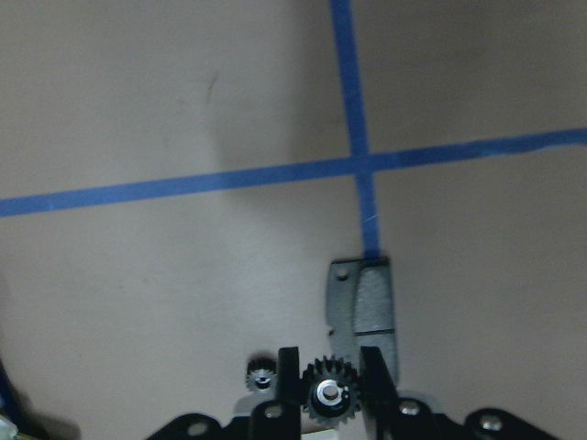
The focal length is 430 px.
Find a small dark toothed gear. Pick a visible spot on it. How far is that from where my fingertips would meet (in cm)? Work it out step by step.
Where the fingertips would meet: pixel (328, 374), depth ≈ 16.0 cm
Small dark toothed gear: pixel (331, 379), depth ≈ 15.4 cm
Ahead = object depth − fingertip depth = 15.4 − 16.0 = -0.6 cm
Right of the fingertips ≈ 0.0 cm
Down from the fingertips ≈ 0.0 cm
Total distance = √(ahead² + right² + down²) = √((-0.6)² + 0.0² + 0.0²) = 0.6 cm
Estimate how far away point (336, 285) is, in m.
0.250
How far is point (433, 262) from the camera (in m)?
0.252
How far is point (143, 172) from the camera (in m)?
0.228
